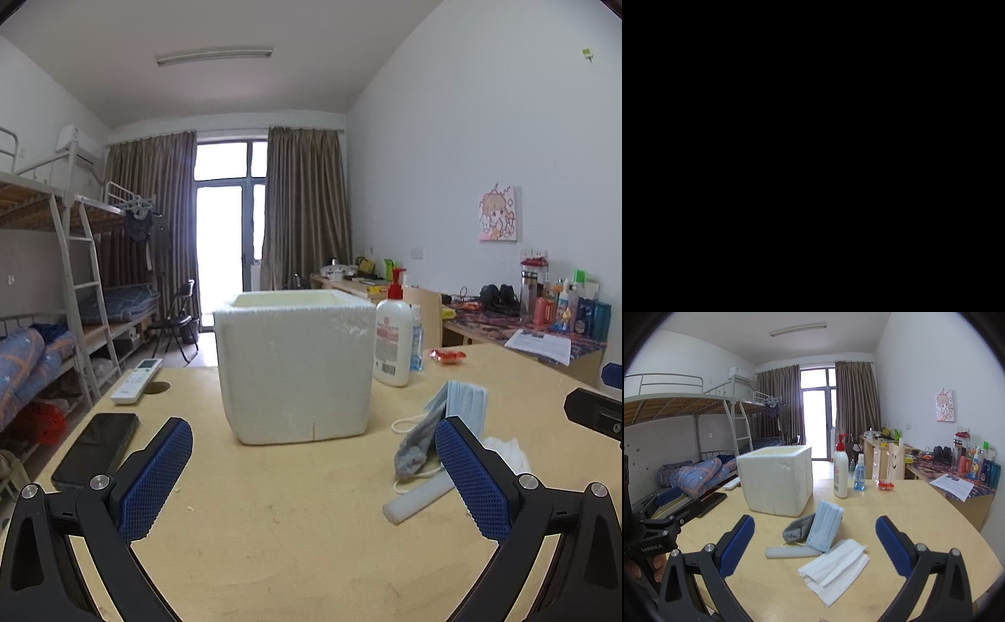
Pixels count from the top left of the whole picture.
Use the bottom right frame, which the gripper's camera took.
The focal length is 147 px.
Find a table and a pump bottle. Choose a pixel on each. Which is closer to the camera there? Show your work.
Table: at (897, 507), depth: about 37.7 cm
Pump bottle: at (840, 474), depth: about 43.3 cm
Depths: 37.7 < 43.3
Answer: table
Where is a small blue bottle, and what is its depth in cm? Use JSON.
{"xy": [859, 476], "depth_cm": 49.3}
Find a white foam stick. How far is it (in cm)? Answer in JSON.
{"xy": [790, 552], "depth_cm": 24.3}
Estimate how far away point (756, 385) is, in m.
3.466
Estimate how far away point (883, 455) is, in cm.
157.5
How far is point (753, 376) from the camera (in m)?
3.228
